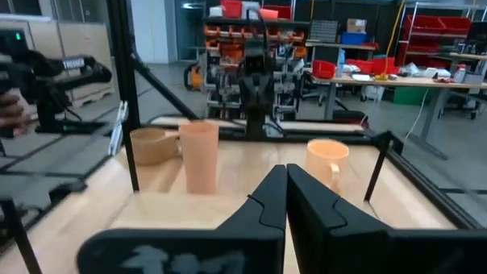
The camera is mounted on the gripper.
remaining end effector advance to the cup at (197,132): 0.392 m
the cup at (197,132) side-to-side offset from the fingertips: 0.133 m to the left
